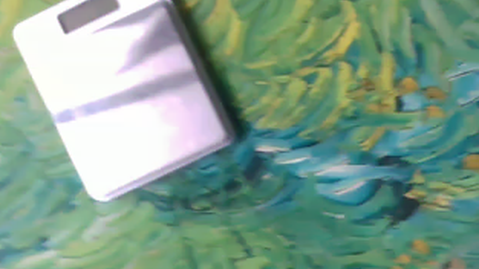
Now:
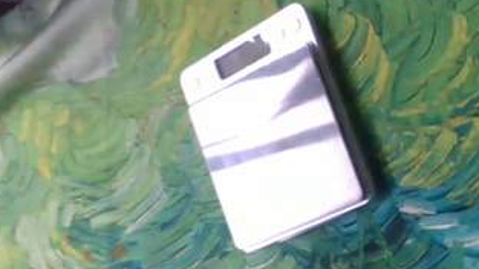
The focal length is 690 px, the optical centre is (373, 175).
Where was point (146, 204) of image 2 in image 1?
out of view
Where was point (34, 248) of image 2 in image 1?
out of view
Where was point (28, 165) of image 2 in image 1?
out of view
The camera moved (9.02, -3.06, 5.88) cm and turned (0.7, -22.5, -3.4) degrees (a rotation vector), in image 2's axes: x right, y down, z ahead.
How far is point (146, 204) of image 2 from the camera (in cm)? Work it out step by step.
Match in image 1: out of view, so can't triangulate
Depth ≈ 49.1 cm
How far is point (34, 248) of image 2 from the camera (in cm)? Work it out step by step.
Match in image 1: out of view, so can't triangulate
Depth ≈ 55.1 cm
